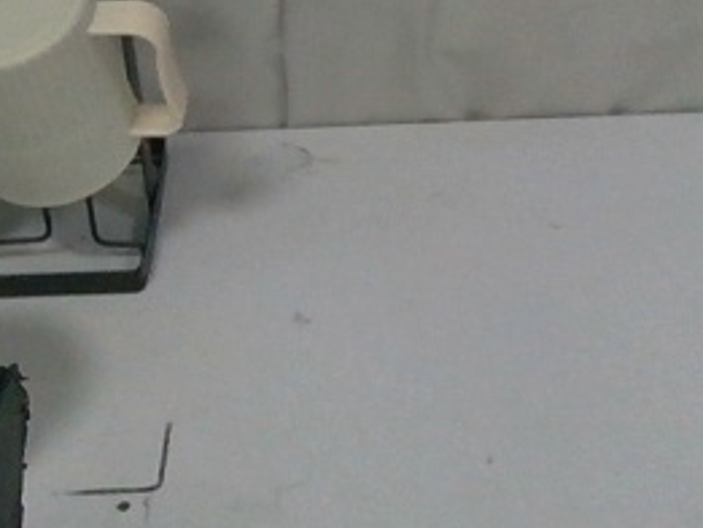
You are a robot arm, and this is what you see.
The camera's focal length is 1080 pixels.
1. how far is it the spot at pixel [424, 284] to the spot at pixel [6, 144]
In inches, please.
approximately 8.2 inches
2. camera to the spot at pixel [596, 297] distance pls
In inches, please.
approximately 20.6 inches
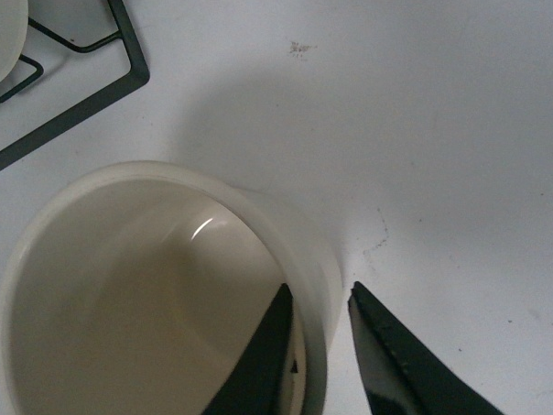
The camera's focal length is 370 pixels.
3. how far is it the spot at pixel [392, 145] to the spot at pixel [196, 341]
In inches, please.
approximately 5.0 inches
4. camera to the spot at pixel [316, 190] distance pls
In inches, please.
approximately 6.6 inches
